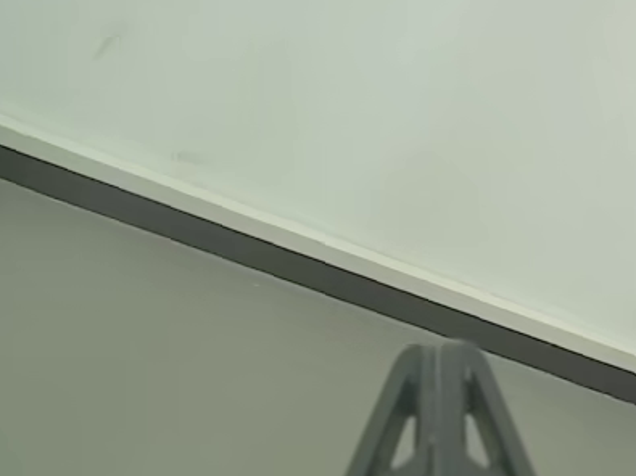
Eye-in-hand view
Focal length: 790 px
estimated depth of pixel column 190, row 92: 72 cm
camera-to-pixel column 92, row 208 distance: 80 cm
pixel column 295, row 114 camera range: 71 cm
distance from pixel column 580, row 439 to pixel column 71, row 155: 56 cm
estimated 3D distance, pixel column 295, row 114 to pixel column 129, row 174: 17 cm
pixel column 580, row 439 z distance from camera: 75 cm
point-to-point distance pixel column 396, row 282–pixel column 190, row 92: 26 cm
